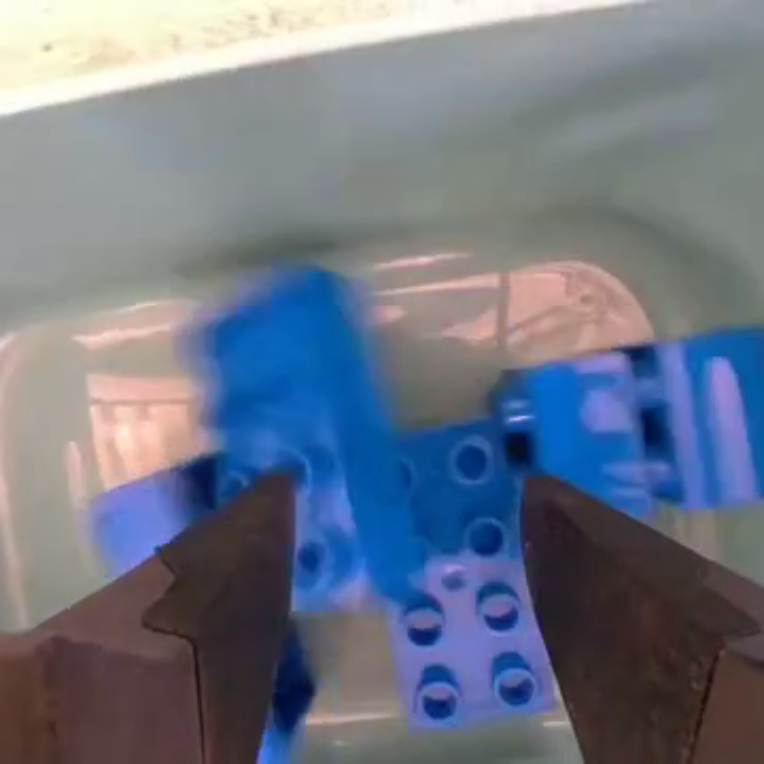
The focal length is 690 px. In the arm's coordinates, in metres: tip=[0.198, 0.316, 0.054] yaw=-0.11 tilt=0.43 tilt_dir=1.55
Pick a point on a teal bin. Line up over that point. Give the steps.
Teal bin: at (85, 213)
Going straight down, the gripper lands at: (404, 496)
Error right in the picture: about -0.056 m
Error up in the picture: about 0.051 m
Picture right, in the arm's axes = (cos(yaw), sin(yaw)) = (cos(-0.11), sin(-0.11)) = (0.994, -0.110)
Picture up, in the arm's axes = (-sin(yaw), cos(yaw)) = (0.110, 0.994)
Move = error right * picture right + error up * picture up = -0.056 * (0.994, -0.110) + 0.051 * (0.110, 0.994) = (-0.050, 0.057) m
Target = tip + move = (0.198, 0.316) + (-0.050, 0.057) = (0.148, 0.373) m
Length of the move = sqrt((-0.050)^2 + 0.057^2) = 0.076 m
Lined up before moving (within 0.02 m)? 0.076 >= 0.02, so no
